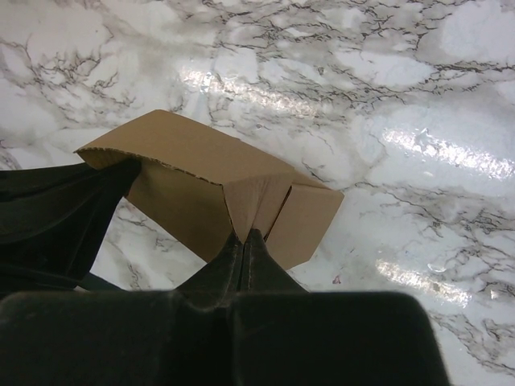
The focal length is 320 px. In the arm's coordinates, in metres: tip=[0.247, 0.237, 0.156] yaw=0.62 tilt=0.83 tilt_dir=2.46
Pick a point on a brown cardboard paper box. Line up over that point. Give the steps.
Brown cardboard paper box: pixel (233, 197)
Spot straight below the gripper: (262, 226)
Offset right in the image: about -0.002 m
Offset up in the image: about 0.020 m
Image right, in the arm's axes = (cos(yaw), sin(yaw)) = (cos(0.62), sin(0.62)) = (0.814, 0.581)
Image up, in the arm's axes = (-sin(yaw), cos(yaw)) = (-0.581, 0.814)
Move = offset right * image right + offset up * image up = -0.002 * (0.814, 0.581) + 0.020 * (-0.581, 0.814) = (-0.013, 0.015) m
Goal = tip + move = (0.247, 0.237) + (-0.013, 0.015) = (0.234, 0.252) m
Length of the move = sqrt((-0.013)^2 + 0.015^2) = 0.01985 m
Lined up to begin with (within 0.02 m)? 0.01985 < 0.02, so yes
